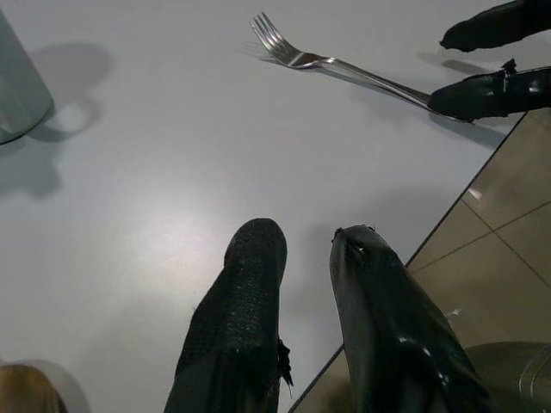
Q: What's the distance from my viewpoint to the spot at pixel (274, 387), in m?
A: 0.065
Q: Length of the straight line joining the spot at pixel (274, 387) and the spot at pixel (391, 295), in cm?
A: 2.8
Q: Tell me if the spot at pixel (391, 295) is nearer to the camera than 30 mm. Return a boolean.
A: False
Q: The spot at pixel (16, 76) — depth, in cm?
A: 21.2
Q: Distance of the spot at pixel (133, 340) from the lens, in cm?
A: 16.2
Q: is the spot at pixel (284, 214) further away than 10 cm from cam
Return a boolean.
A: True
